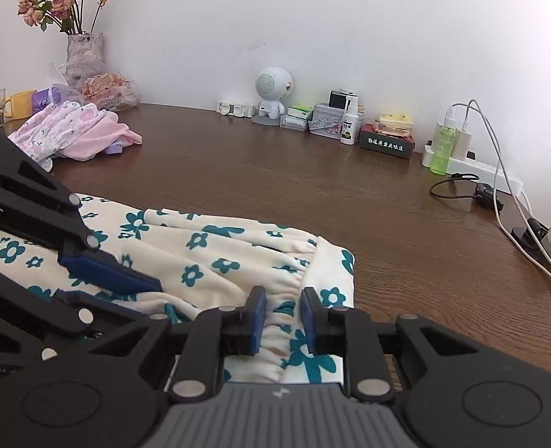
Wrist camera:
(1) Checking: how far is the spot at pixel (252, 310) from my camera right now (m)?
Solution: 0.107
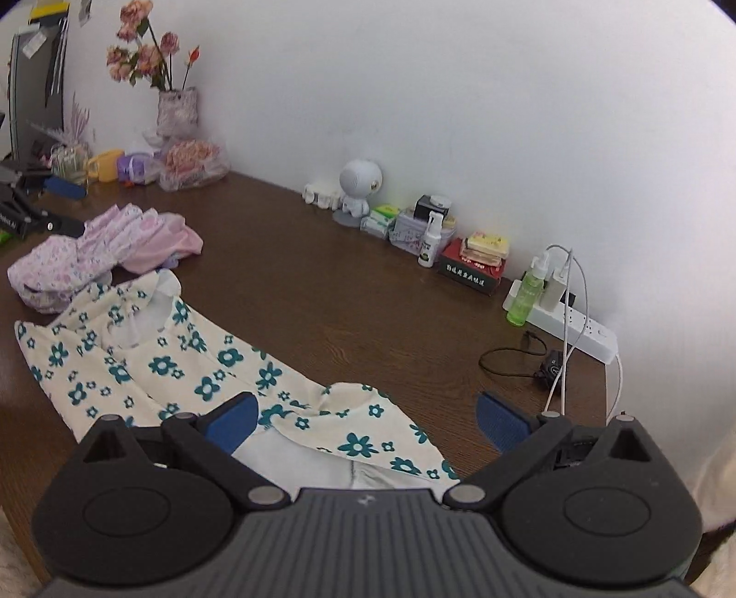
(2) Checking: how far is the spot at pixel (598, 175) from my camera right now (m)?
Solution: 0.445
